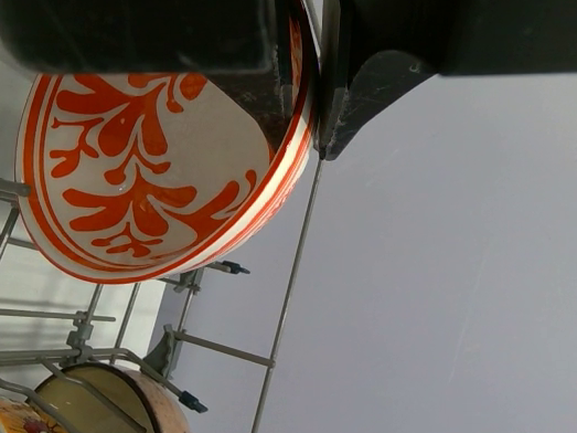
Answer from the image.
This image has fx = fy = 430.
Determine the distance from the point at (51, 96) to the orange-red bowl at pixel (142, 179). Close to 49 millimetres.
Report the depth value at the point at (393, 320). 441 millimetres.
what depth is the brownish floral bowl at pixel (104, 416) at 249 millimetres.
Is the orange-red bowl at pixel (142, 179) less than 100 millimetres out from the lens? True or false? False.
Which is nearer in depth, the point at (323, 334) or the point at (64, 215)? The point at (64, 215), it seems.
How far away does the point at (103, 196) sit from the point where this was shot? Its depth is about 165 millimetres.
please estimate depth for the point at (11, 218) Roughly 238 millimetres.
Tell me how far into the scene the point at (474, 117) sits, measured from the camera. The point at (474, 117) sits about 477 millimetres away.
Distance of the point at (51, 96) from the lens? Close to 167 millimetres.
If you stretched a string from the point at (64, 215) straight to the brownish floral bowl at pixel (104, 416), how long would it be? My estimate is 148 millimetres.
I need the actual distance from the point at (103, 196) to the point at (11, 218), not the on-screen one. 111 millimetres or so.
